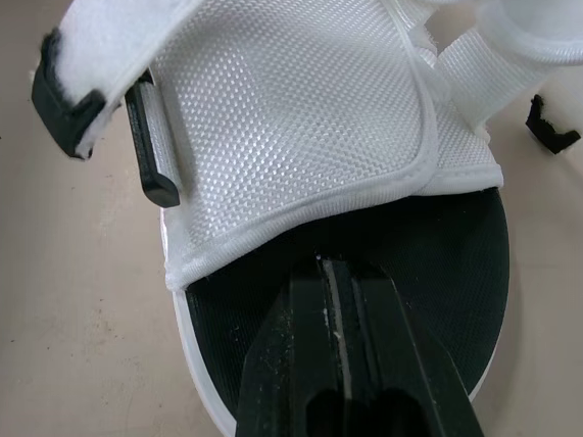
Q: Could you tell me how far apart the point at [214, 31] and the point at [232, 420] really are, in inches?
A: About 3 inches.
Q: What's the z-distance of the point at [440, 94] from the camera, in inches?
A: About 4 inches.
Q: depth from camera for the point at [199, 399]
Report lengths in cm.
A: About 10 centimeters.
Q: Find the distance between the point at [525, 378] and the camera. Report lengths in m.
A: About 0.10 meters.
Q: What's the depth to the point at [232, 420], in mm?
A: About 85 millimeters.
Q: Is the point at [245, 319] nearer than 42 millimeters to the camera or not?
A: Nope.
